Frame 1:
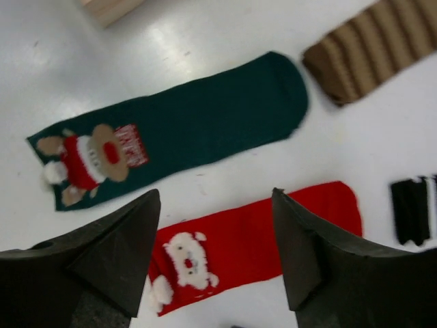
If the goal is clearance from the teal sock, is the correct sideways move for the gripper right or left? Right.
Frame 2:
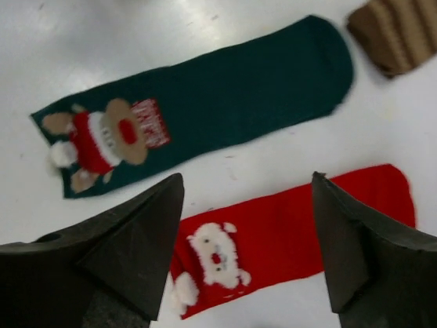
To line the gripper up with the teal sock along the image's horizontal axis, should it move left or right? Left.
